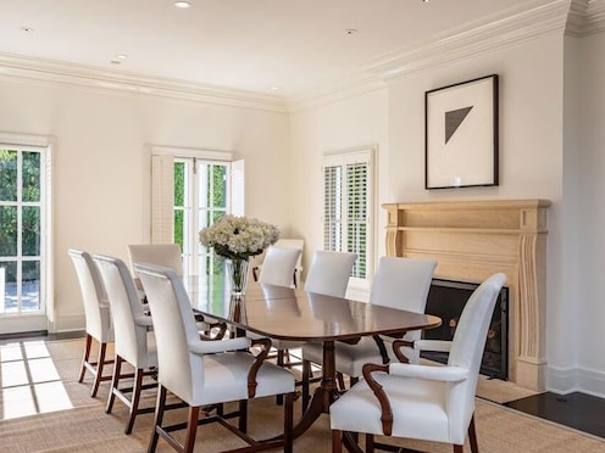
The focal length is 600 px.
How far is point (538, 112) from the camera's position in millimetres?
4477

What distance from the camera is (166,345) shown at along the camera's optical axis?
117 inches

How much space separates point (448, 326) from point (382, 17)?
2613mm

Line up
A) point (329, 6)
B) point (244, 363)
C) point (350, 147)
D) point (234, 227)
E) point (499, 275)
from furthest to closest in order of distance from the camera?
point (350, 147) > point (329, 6) > point (234, 227) > point (244, 363) > point (499, 275)

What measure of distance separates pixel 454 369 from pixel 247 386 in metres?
1.02

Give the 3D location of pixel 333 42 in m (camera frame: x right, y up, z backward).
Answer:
(0.28, 1.66, -5.42)

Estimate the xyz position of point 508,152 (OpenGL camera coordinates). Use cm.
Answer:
(163, 58, -473)

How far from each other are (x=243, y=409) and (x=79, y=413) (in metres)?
1.16

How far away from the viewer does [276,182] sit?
25.8 ft

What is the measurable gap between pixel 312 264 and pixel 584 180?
209cm

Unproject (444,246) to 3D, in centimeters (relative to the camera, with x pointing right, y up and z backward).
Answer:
(123, -17, -515)

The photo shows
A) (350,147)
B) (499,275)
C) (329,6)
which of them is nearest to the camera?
(499,275)

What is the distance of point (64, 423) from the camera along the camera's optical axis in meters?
3.60

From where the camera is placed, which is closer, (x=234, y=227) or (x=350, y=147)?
(x=234, y=227)

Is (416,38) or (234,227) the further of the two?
(416,38)

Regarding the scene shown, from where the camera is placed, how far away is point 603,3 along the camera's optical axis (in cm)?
414

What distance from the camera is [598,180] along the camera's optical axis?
4.29 metres

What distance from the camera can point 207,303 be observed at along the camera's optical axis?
3647mm

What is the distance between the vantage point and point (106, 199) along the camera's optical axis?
6.64 m

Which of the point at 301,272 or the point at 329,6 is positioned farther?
the point at 301,272

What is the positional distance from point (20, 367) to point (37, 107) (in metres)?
2.78

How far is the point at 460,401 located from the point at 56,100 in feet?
18.1

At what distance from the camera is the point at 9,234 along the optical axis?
619cm
